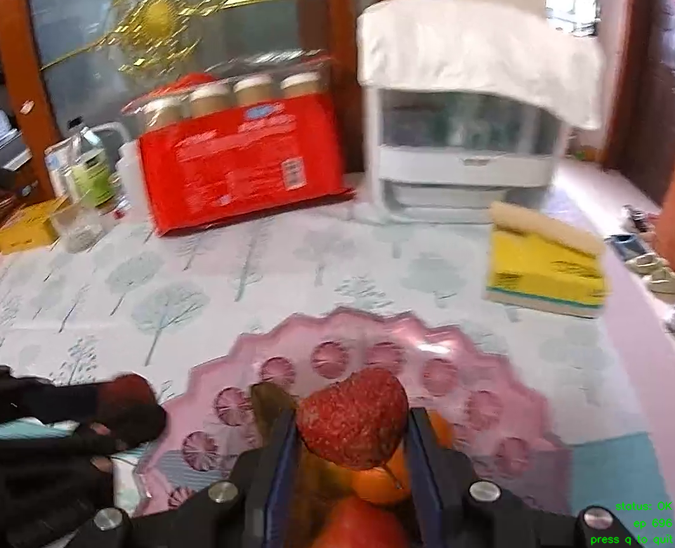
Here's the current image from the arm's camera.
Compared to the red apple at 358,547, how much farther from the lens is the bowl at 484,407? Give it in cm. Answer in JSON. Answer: {"estimate_cm": 8.3}
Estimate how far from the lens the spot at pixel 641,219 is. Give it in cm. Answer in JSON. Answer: {"estimate_cm": 171.9}
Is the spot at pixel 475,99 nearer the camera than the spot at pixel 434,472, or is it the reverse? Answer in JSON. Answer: {"estimate": "spot at pixel 434,472"}
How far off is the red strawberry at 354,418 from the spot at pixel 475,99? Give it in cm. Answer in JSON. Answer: {"estimate_cm": 42.8}
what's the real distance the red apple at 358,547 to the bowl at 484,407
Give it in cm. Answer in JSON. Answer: {"estimate_cm": 13.5}
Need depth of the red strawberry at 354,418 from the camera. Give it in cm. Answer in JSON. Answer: {"estimate_cm": 10.3}
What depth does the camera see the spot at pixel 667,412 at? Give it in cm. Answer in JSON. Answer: {"estimate_cm": 25.8}
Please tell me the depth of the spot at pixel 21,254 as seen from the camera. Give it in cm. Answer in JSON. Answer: {"estimate_cm": 57.7}
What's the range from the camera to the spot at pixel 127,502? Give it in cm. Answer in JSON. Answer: {"estimate_cm": 24.2}
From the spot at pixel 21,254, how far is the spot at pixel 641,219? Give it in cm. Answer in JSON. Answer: {"estimate_cm": 264.0}
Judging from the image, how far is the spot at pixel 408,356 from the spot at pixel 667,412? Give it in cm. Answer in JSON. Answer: {"estimate_cm": 27.8}
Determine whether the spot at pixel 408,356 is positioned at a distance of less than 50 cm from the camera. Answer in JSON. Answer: {"estimate": true}
